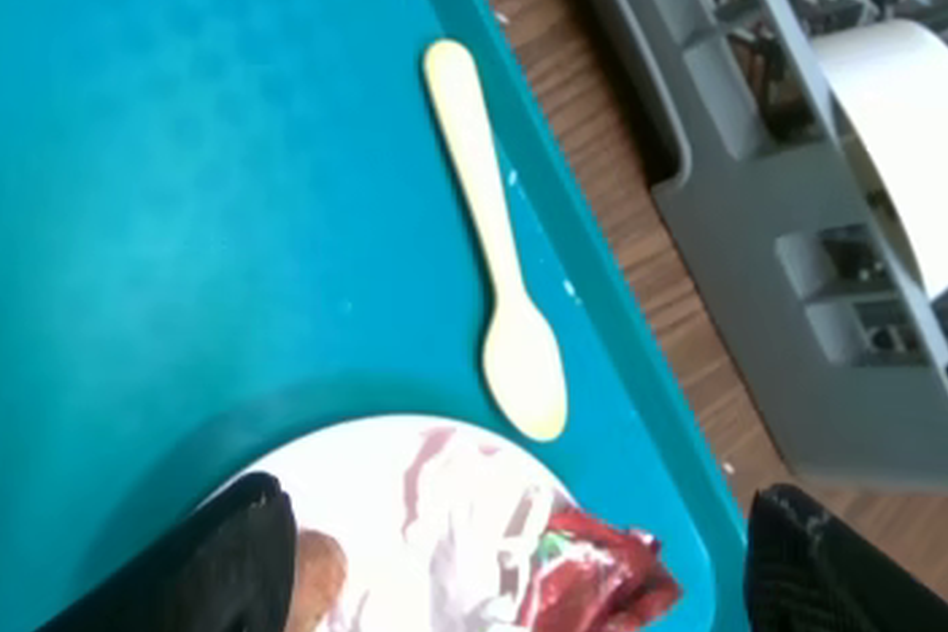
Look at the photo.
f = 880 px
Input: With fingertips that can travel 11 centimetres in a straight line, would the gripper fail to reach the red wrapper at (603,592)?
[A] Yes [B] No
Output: A
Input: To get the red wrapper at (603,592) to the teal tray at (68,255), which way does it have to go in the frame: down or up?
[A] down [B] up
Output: B
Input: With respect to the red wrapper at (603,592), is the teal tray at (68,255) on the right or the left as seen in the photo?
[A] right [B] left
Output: B
